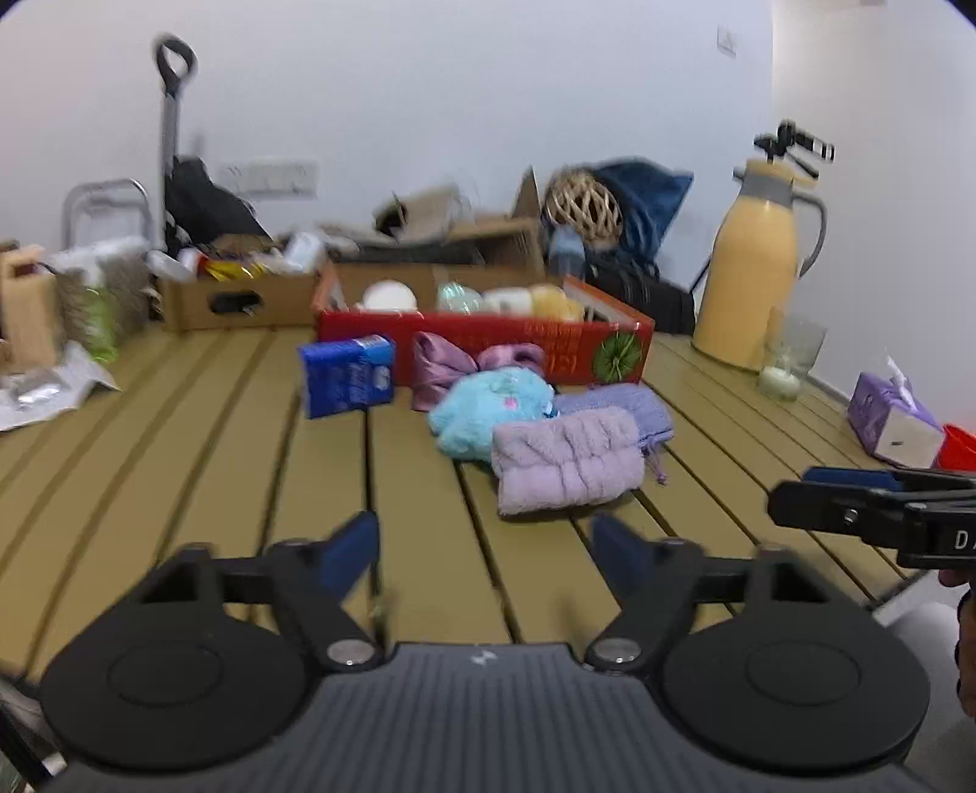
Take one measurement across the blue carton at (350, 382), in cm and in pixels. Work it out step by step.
Physical size: about 5.6 cm
Edges: (345, 340), (354, 410)
Size in the image = sqrt((354 - 345)^2 + (410 - 340)^2) = 71 px
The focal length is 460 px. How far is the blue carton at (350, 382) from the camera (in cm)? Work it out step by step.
Depth = focal length * physical size / size in the image = 460 * 5.6 / 71 = 36.3 cm
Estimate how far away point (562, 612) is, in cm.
20.1
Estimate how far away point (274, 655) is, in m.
0.054
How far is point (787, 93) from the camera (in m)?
1.006
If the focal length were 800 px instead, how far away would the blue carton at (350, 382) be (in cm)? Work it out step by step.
Depth = focal length * physical size / size in the image = 800 * 5.6 / 71 = 63.1 cm
